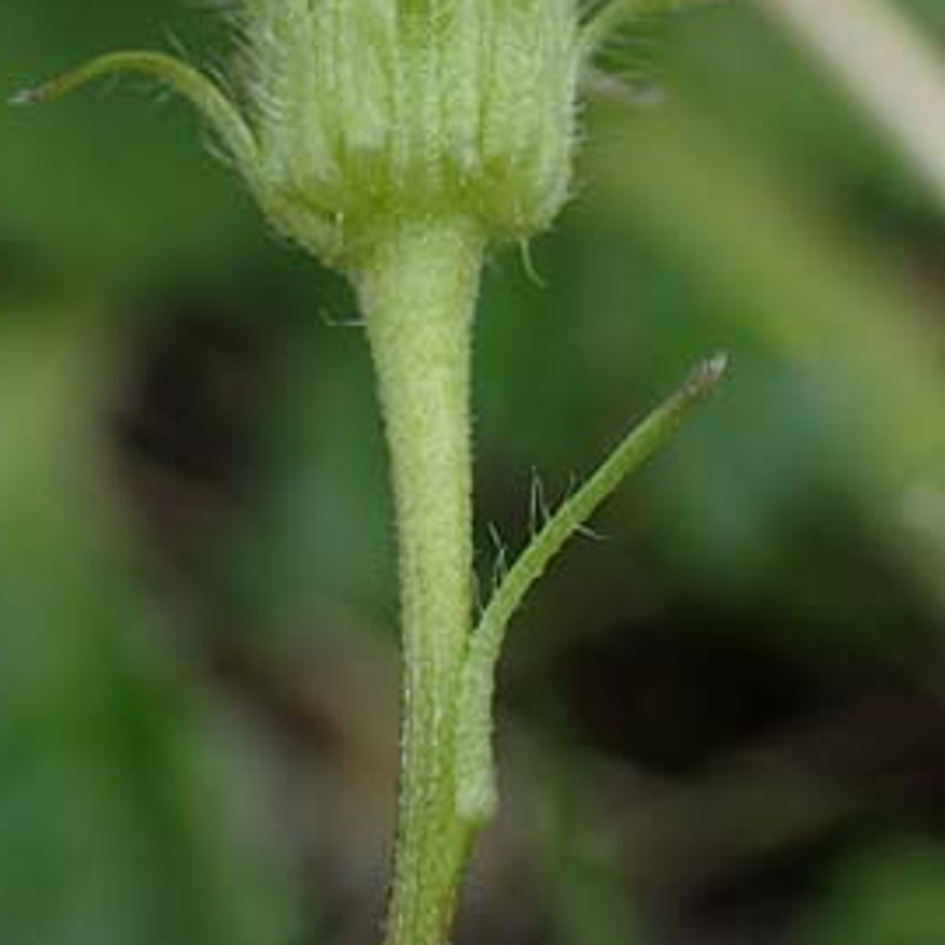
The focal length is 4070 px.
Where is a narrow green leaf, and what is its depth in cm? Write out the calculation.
Pixel: (530, 572)
Opposite edges: (456, 806), (719, 355)
Span in pixels = √((719 − 456)² + (806 − 355)²) = 522 px
True span ≈ 1.2 cm
Depth = focal length × true span ÷ span in pixels = 4070 × 1.2 ÷ 522 = 9.4 cm
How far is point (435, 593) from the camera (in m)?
0.098
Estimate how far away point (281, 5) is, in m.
0.105
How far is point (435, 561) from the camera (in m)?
0.099
